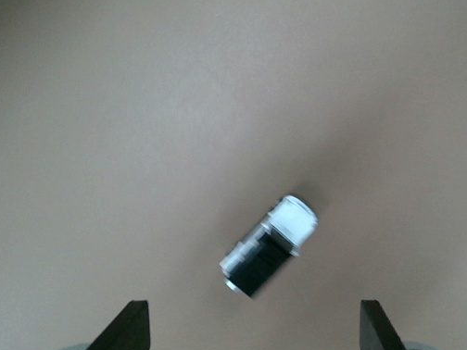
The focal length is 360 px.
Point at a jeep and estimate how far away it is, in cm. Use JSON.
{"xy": [269, 248], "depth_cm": 41.1}
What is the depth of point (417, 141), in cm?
46.1
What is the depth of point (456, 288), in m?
0.496
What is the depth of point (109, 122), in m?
0.413
